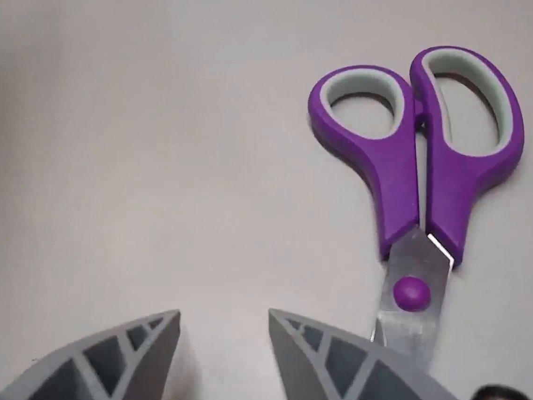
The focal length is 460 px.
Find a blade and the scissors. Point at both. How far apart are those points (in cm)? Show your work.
Blade: at (409, 333), depth: about 11.5 cm
Scissors: at (421, 262), depth: about 12.5 cm
Difference across the image: about 1.8 cm
Depth difference = 12.5 - 11.5 = 1.0 cm
Distance = sqrt(difference across the image^2 + depth difference^2) = sqrt(1.8^2 + 1.0^2) = 2.1 cm
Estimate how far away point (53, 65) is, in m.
0.282
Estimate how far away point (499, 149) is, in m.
0.143
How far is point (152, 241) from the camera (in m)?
0.163
